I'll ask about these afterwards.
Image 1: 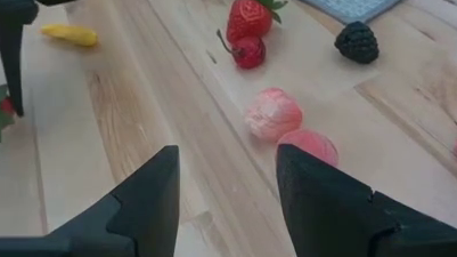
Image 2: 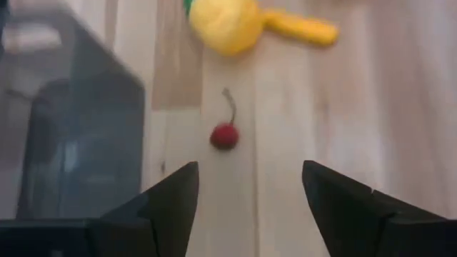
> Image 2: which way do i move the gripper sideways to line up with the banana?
Right
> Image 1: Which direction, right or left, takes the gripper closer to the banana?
Left
